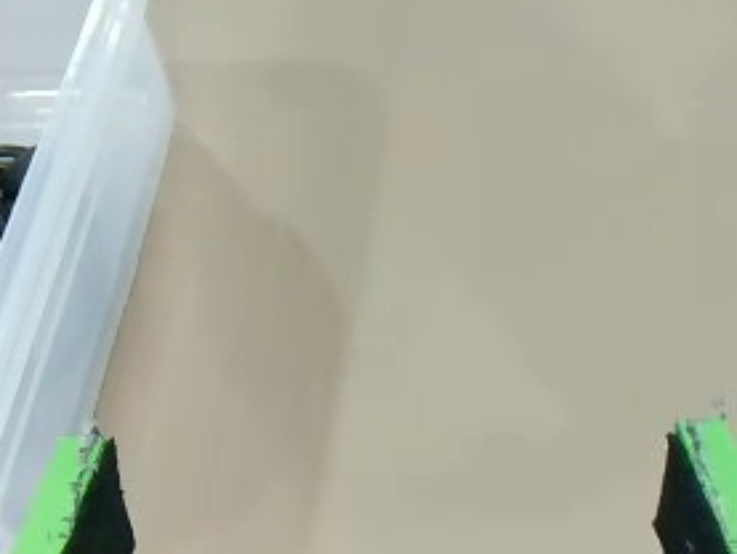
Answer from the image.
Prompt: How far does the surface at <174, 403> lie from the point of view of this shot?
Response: About 16.3 in.

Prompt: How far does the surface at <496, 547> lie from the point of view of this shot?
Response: About 14.1 in.

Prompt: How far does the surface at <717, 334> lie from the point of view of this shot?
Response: About 14.9 in.

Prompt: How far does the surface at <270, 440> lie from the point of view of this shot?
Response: About 15.6 in.

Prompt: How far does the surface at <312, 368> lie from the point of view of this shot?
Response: About 16.1 in.

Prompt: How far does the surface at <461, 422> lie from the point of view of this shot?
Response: About 15.2 in.

